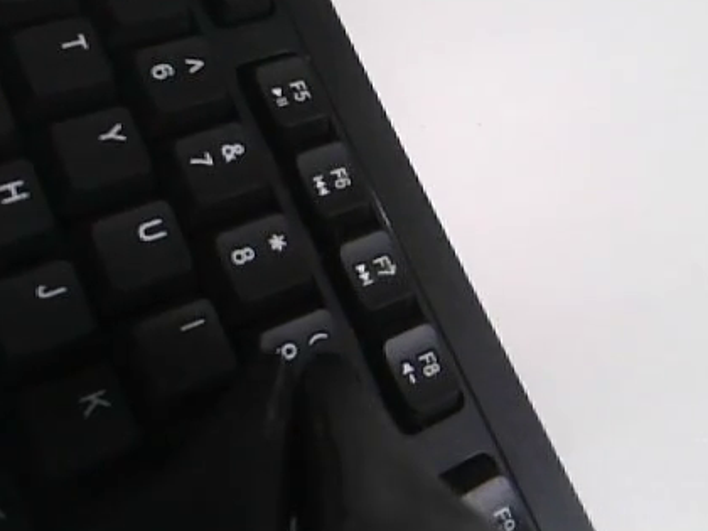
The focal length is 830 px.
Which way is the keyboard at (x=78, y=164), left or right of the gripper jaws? Left
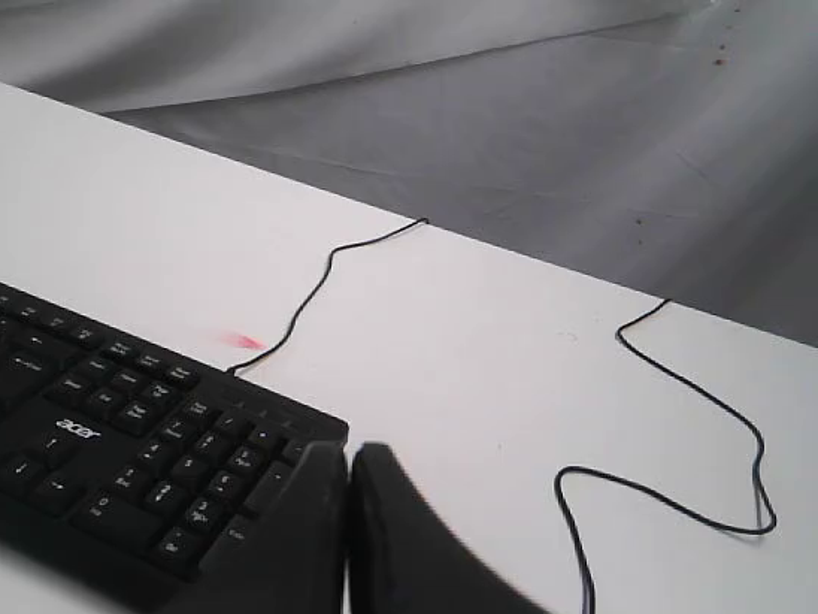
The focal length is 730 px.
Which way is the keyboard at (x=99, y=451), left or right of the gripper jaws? Left
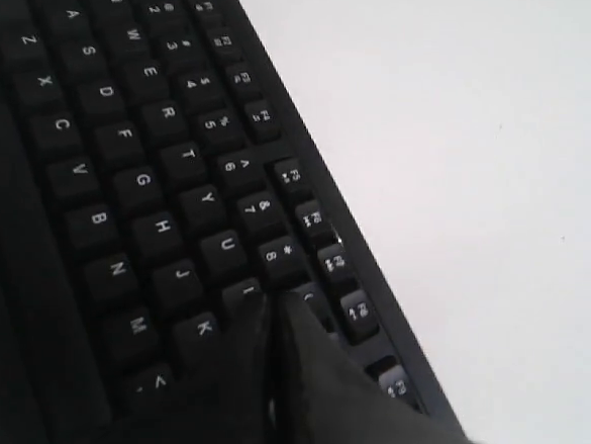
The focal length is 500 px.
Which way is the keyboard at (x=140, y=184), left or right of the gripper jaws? Left
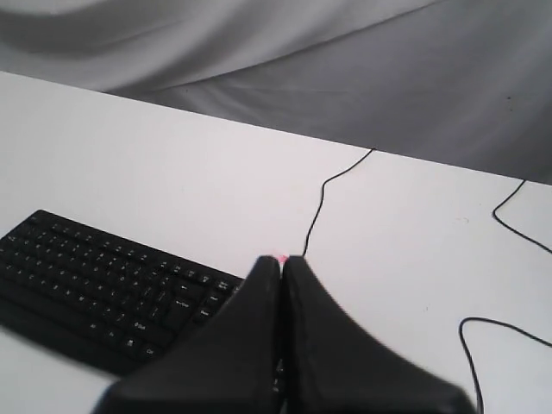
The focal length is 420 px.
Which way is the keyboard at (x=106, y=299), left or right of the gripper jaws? Left
